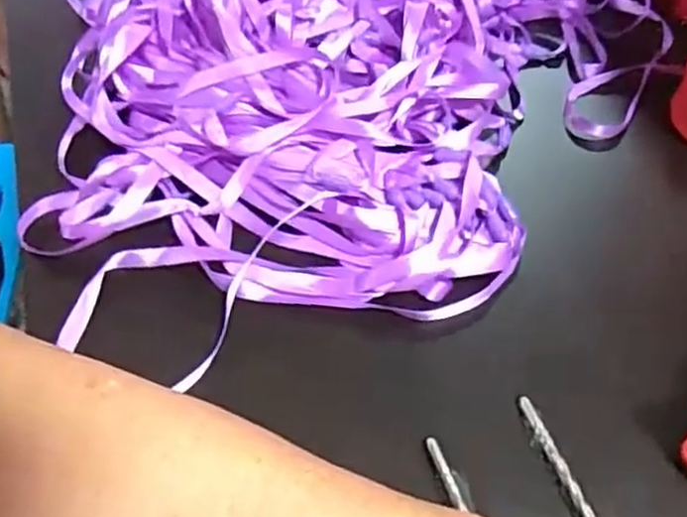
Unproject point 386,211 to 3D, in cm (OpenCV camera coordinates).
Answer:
(2.4, -2.8, 38.3)

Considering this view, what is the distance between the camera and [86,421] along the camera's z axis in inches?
10.62

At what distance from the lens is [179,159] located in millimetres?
405

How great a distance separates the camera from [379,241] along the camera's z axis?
38.4 cm

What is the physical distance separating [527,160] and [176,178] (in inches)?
9.85

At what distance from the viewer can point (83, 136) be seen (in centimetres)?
43.4

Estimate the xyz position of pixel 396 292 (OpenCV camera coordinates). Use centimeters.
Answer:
(2.8, 1.5, 37.2)

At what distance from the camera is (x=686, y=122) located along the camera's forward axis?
16.61 inches

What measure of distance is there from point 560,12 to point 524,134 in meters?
0.113

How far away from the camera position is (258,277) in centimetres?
37.9

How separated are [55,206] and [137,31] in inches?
4.93

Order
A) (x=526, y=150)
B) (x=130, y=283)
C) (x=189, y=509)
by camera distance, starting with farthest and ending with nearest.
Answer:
(x=526, y=150), (x=130, y=283), (x=189, y=509)

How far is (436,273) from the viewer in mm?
371

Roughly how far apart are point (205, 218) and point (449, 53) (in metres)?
0.192

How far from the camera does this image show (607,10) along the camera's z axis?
518 mm

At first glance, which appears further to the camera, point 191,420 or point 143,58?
point 143,58

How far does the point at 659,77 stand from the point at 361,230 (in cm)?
25.4

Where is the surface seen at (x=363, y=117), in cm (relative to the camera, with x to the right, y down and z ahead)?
(1.2, -8.7, 40.6)

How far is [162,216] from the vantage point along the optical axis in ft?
1.298

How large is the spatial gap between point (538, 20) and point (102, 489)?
441 millimetres

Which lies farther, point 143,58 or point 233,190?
point 143,58

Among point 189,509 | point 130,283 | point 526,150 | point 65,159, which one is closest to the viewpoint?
point 189,509

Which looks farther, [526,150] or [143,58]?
[526,150]
